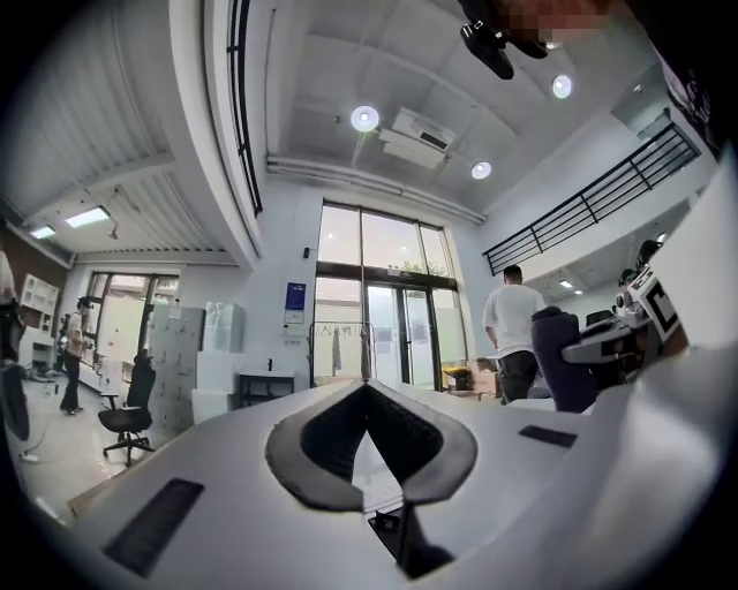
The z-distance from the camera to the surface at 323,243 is 3.19 metres.
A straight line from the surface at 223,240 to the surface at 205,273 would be 1.02 metres long.
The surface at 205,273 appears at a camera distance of 2.21 metres.
